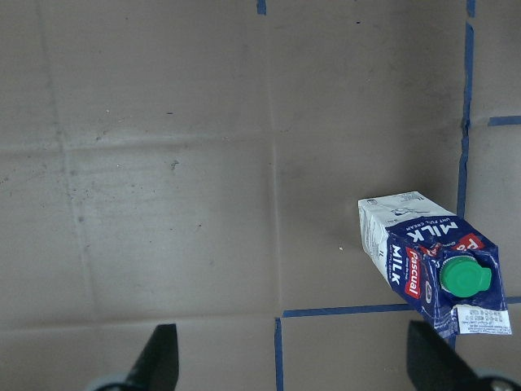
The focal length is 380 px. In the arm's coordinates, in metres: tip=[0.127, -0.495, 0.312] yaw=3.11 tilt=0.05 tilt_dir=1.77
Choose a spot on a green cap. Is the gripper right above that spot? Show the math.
Green cap: at (461, 276)
Going straight down, the gripper lands at: (270, 205)
Offset right in the picture: about 0.142 m
Offset up in the picture: about -0.027 m
Picture right, in the arm's axes = (cos(yaw), sin(yaw)) = (cos(3.11), sin(3.11)) = (-1.000, 0.032)
Picture up, in the arm's axes = (-sin(yaw), cos(yaw)) = (-0.032, -1.000)
Move = offset right * picture right + offset up * picture up = 0.142 * (-1.000, 0.032) + (-0.027) * (-0.032, -1.000) = (-0.141, 0.032) m
Goal = tip + move = (0.127, -0.495) + (-0.141, 0.032) = (-0.014, -0.463) m
Length of the move = sqrt((-0.141)^2 + 0.032^2) = 0.145 m
Lined up (within 0.02 m)? 0.145 >= 0.02, so no
